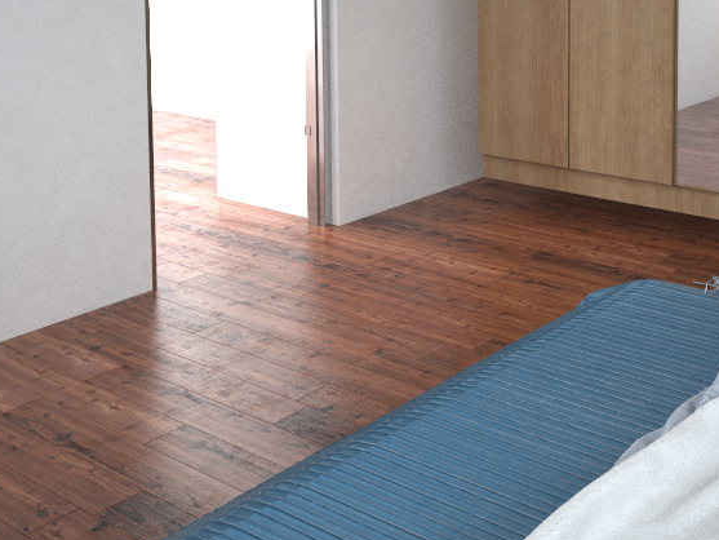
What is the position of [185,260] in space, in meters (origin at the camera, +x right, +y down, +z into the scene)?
(-0.63, -0.04, 4.23)

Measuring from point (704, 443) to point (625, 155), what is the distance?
2.41m

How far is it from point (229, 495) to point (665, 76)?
7.72ft

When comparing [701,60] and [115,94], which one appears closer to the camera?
[115,94]

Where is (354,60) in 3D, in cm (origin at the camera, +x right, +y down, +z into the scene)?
(-2, -82, 447)

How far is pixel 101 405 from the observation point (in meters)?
3.11

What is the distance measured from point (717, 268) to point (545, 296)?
695 mm

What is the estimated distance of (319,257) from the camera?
4231 mm

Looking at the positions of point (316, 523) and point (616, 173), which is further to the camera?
point (616, 173)

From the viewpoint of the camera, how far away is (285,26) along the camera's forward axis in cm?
454

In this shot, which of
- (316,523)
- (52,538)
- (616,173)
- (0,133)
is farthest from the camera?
(616,173)

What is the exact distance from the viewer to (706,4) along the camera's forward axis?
3959 millimetres

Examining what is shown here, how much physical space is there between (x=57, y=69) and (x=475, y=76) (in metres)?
2.26

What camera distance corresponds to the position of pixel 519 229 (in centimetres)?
453

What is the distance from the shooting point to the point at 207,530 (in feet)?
6.46

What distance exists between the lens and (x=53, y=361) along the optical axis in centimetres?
339

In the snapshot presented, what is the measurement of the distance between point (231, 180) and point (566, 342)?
8.54 ft

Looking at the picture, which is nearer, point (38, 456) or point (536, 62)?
point (38, 456)

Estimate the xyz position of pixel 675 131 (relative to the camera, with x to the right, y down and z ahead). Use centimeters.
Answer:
(118, -50, 418)

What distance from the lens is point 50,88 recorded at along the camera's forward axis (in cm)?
344

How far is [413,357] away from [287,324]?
0.46m

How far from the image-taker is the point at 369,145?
4653 mm

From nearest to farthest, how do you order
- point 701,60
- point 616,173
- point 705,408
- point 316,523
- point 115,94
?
point 316,523
point 705,408
point 115,94
point 701,60
point 616,173
